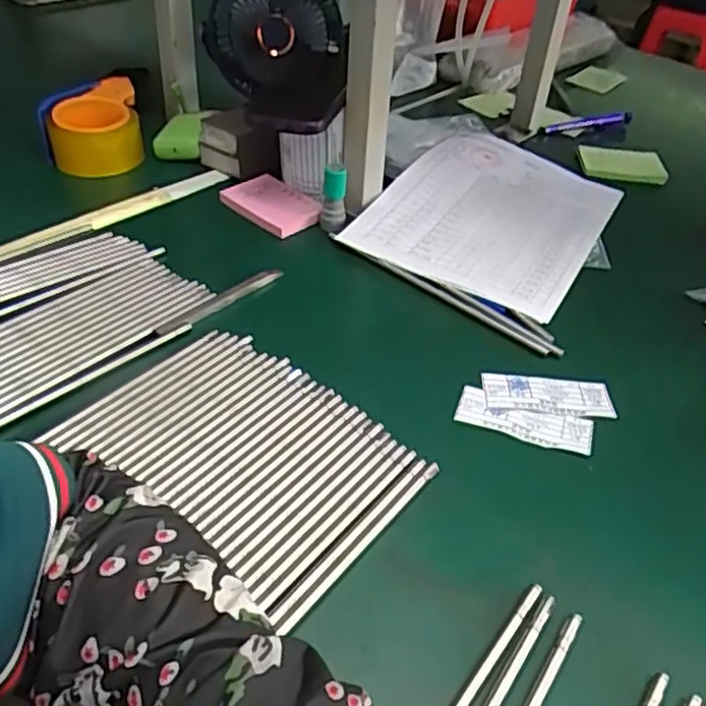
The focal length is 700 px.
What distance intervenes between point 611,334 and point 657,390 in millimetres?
67

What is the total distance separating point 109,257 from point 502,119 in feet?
1.86

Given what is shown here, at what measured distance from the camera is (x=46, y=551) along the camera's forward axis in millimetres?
267

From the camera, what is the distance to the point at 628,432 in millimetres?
511

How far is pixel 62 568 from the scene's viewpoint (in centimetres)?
26.5

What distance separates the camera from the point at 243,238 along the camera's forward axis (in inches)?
27.10

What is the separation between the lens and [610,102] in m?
1.01

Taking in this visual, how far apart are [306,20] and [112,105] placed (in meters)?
0.25

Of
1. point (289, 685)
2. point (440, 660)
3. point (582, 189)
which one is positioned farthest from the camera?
point (582, 189)

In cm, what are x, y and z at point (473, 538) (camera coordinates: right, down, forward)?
(7.4, 11.4, 43.0)

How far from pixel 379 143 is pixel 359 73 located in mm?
67

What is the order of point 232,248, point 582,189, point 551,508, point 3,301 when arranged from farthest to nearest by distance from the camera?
point 582,189 → point 232,248 → point 3,301 → point 551,508

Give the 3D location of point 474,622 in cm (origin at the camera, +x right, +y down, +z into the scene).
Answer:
(6.7, 14.9, 38.7)

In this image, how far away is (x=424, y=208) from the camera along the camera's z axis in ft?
2.33

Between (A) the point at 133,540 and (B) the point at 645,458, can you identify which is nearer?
(A) the point at 133,540

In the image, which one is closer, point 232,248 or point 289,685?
point 289,685

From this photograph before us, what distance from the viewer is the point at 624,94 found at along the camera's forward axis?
102.3cm

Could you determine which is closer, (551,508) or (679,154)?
(551,508)

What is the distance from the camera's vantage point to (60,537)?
270mm

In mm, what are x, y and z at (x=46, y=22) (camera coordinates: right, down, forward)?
(-549, -591, 1251)

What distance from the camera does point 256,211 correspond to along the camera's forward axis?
707mm

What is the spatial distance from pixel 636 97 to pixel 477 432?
74.8cm

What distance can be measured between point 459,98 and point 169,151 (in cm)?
44.9
